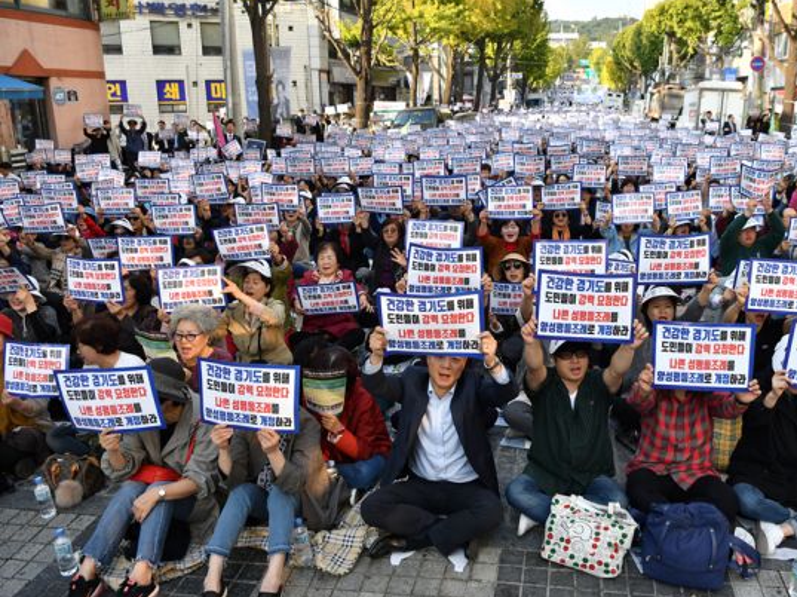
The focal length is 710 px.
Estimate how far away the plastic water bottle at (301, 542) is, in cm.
485.9
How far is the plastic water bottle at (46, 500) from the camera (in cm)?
545.7
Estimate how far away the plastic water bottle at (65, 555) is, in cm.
469.1
